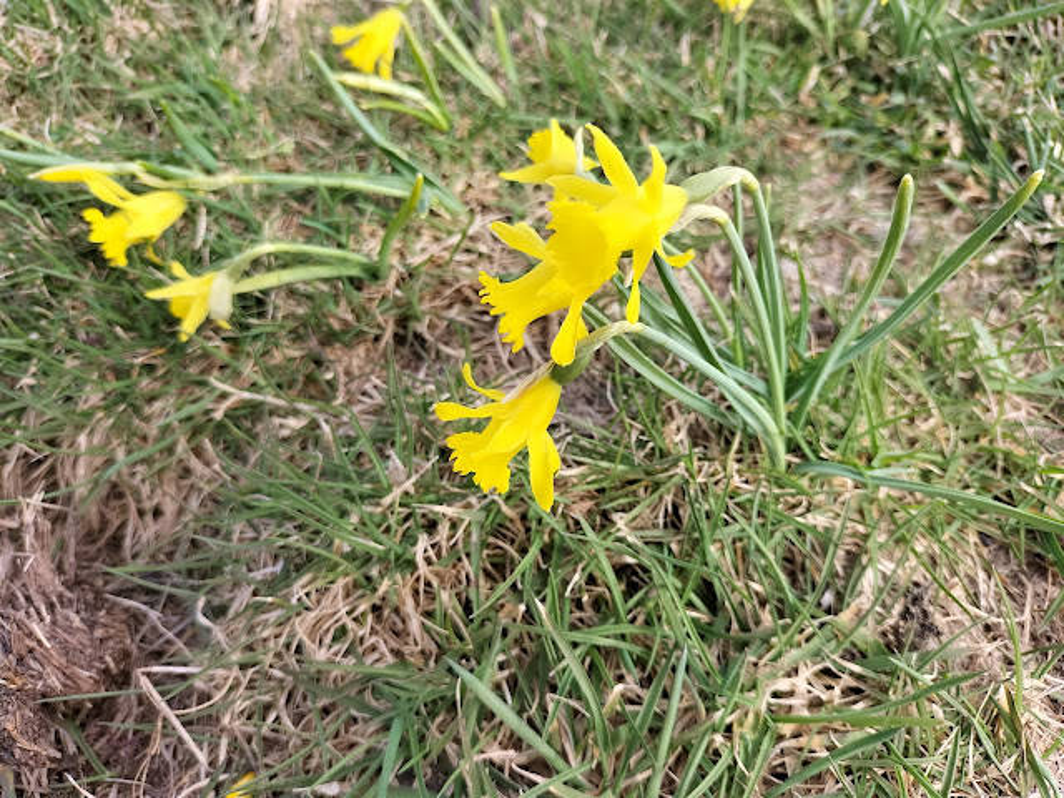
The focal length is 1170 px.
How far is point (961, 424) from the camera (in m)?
0.430
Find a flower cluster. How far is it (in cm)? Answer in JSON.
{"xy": [562, 290], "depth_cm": 31.2}
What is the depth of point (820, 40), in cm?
52.4
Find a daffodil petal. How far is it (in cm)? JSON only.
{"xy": [542, 467], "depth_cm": 33.9}
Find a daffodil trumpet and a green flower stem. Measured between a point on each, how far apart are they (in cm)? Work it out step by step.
Daffodil trumpet: at (125, 213), depth ~ 44.2 cm
Green flower stem: at (220, 180), depth ~ 44.6 cm
Offset across the image ~ 3.7 cm
Depth offset = 44.6 - 44.2 = 0.4 cm
Total distance = sqrt(offset across the image**2 + depth offset**2) = sqrt(3.7**2 + 0.4**2) = 3.7 cm
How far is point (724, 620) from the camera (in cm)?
39.2
